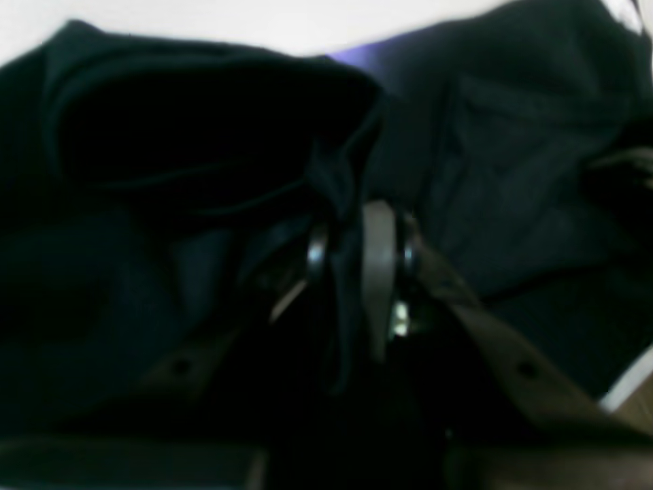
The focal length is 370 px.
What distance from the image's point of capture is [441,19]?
0.180 meters

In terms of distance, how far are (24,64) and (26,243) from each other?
6.0cm

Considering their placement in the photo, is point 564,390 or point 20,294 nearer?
point 564,390

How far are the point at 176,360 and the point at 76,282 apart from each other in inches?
3.39

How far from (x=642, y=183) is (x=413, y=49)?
0.422ft

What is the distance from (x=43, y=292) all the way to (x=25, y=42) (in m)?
0.087

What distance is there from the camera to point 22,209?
5.01 inches

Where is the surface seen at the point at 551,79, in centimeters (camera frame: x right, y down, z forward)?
(11.4, -8.4, 17.9)

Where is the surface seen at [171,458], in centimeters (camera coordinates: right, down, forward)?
(-1.6, 2.2, 4.0)

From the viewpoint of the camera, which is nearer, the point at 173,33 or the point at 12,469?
the point at 12,469

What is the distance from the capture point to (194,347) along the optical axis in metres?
0.068

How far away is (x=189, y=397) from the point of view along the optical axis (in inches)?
2.27

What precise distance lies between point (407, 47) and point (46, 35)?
0.140 meters

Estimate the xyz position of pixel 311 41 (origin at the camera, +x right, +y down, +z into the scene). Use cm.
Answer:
(-0.6, -8.8, 16.3)

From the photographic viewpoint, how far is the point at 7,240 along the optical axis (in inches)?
4.95

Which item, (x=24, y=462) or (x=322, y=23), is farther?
(x=322, y=23)

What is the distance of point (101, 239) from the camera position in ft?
0.433

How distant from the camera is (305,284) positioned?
0.301 feet

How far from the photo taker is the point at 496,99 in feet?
0.552

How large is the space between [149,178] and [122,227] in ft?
0.067

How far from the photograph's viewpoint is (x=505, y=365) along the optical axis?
0.202ft
